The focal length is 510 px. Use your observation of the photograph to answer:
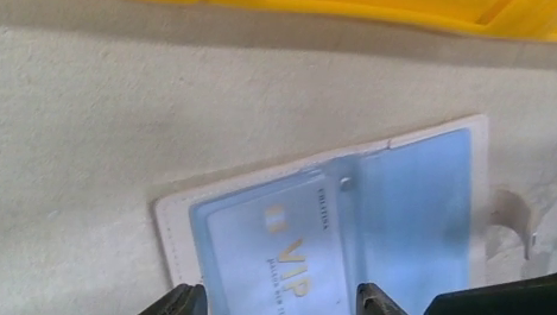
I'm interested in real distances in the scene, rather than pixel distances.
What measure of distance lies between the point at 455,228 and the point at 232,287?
0.121 m

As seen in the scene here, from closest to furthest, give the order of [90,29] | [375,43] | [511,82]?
[90,29], [375,43], [511,82]

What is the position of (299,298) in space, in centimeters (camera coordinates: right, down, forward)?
(0.9, 6.1, 21.7)

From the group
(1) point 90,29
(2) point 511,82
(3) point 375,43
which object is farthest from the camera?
(2) point 511,82

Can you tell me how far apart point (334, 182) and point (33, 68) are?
117 millimetres

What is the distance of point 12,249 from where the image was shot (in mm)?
174

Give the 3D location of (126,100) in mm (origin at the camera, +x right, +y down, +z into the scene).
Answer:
(-51, -19, 178)

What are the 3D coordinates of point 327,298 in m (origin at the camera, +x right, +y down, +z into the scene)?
(0.022, 0.063, 0.223)

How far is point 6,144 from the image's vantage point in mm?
166

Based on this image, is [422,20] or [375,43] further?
[375,43]

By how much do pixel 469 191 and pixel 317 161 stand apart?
0.088 m

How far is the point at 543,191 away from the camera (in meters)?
0.277

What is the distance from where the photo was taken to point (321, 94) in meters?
0.207

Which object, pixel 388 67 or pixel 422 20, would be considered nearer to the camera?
pixel 422 20

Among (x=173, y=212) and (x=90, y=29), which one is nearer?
(x=90, y=29)

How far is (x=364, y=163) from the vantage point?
0.215m

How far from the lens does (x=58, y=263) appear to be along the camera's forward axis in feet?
0.593

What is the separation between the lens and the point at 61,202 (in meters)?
0.176

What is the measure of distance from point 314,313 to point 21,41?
152 millimetres

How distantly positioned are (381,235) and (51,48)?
15.3 centimetres

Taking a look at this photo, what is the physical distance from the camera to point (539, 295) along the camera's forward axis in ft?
0.556

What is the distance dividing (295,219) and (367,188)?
0.118ft

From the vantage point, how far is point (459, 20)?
0.185 meters
